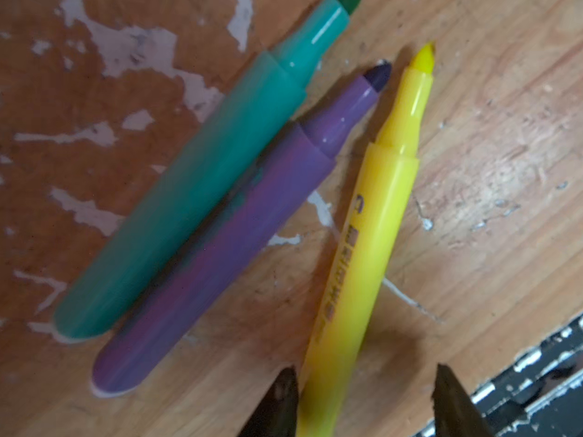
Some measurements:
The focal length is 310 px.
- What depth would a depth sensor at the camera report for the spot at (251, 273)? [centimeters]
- 10.6 cm
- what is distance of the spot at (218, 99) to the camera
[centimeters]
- 9.4 cm
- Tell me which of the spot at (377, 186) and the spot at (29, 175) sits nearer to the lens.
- The spot at (377, 186)
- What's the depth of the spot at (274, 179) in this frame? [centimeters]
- 8.4 cm
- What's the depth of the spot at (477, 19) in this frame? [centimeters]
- 7.4 cm
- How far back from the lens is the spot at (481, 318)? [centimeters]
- 9.4 cm
